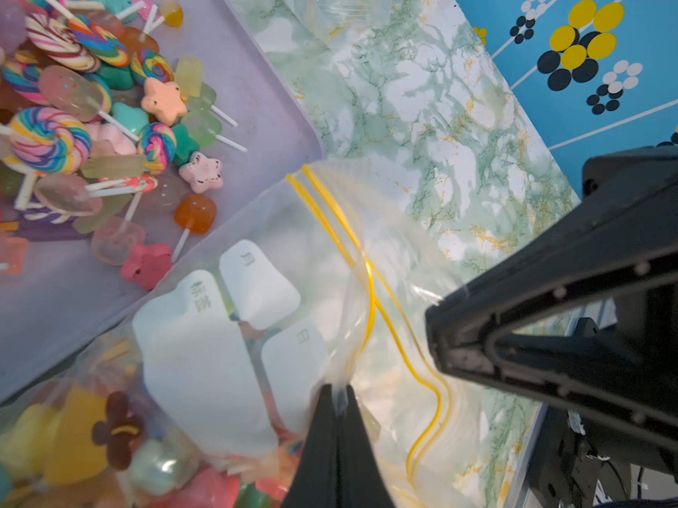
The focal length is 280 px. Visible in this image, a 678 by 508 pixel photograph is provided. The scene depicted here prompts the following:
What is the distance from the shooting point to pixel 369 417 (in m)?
0.198

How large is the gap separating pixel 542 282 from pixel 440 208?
0.732 ft

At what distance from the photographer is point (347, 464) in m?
0.064

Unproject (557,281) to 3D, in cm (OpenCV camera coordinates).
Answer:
(5.2, 0.6, 6.9)

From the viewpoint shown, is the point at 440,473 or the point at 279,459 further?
the point at 440,473

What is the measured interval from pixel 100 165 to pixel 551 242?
0.186 m

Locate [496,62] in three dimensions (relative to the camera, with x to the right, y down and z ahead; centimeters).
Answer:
(25.7, -29.5, 45.9)

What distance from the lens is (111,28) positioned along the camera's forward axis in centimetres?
14.6

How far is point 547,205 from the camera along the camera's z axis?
1.268 feet

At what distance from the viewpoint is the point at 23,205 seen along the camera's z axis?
124 millimetres

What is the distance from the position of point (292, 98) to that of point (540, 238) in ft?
0.636

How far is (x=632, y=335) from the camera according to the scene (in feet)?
0.296

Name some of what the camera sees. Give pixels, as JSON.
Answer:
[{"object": "ziploc bag", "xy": [210, 352]}]

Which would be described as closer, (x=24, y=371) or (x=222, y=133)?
(x=24, y=371)

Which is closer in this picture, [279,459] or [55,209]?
[279,459]

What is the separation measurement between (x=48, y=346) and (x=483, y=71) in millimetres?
505

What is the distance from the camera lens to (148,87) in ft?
0.501

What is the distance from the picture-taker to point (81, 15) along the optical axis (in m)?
0.136
